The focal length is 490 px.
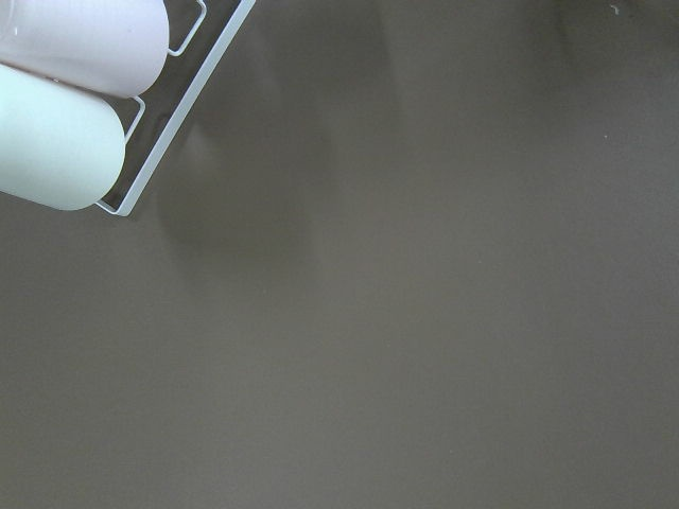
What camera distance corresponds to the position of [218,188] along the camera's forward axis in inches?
14.60

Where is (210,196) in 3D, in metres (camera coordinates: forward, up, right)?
(0.371, 0.046, -0.097)

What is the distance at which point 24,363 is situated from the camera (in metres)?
0.389

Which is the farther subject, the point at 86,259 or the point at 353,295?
the point at 86,259

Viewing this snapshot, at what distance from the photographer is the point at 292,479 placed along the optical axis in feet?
1.152

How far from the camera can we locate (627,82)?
32.8cm

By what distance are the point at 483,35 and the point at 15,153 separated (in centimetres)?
30.1

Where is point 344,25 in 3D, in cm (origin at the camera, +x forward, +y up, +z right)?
(36.2, 17.0, 0.3)

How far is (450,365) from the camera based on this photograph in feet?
1.108

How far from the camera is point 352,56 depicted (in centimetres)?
35.9

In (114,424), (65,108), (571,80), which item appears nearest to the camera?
(65,108)

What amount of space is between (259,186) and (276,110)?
2.26 inches

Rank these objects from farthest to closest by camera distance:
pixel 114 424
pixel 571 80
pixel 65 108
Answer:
pixel 114 424 > pixel 571 80 > pixel 65 108

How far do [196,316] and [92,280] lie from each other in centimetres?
9.0

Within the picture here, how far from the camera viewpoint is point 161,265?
37.5 cm

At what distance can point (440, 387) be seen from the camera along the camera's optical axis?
1.108ft

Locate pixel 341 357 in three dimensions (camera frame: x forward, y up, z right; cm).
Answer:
(35.0, -7.1, 0.1)

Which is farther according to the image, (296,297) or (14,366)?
(14,366)

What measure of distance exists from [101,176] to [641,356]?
35.8cm

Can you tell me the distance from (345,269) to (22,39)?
22.6 cm

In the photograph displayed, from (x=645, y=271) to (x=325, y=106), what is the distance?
245mm

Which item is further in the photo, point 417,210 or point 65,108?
point 417,210

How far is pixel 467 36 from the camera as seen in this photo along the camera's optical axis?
347mm
